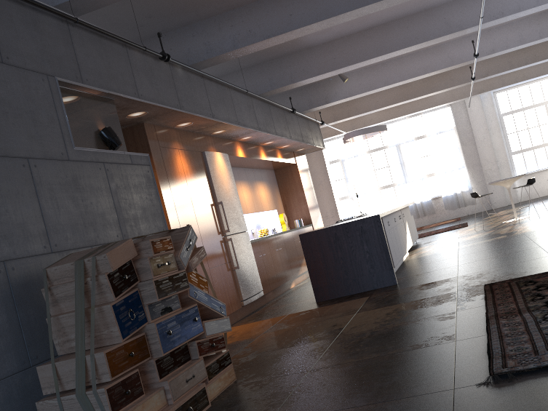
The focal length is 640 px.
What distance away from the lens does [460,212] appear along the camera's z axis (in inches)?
841

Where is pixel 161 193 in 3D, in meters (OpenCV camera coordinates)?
(-1.32, -0.14, 7.68)

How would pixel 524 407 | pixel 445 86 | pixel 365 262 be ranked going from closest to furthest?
1. pixel 524 407
2. pixel 365 262
3. pixel 445 86

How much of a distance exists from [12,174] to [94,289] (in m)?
1.15

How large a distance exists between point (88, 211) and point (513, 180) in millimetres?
10896

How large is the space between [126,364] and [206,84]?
536 cm

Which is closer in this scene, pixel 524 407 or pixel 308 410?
pixel 524 407

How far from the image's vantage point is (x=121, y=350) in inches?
154

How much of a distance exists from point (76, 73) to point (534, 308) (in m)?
4.21

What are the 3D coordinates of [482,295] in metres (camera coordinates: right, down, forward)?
(1.97, 0.85, 5.99)

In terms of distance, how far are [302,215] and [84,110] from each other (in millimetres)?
9019

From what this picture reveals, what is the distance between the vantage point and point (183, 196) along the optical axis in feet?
27.1

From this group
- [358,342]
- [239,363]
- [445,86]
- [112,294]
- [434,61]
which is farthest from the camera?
[445,86]

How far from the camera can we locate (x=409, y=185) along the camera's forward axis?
21.8 m

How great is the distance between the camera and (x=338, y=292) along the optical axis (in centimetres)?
867

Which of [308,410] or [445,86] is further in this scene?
[445,86]

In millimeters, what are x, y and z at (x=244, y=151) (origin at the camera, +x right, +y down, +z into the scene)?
(-506, -916, 11076)

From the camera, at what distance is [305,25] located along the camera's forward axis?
8101mm

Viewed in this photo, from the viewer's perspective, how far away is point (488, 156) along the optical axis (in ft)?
68.7

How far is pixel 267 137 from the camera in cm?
1138

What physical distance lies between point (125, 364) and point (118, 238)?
1813mm

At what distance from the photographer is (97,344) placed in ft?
13.1
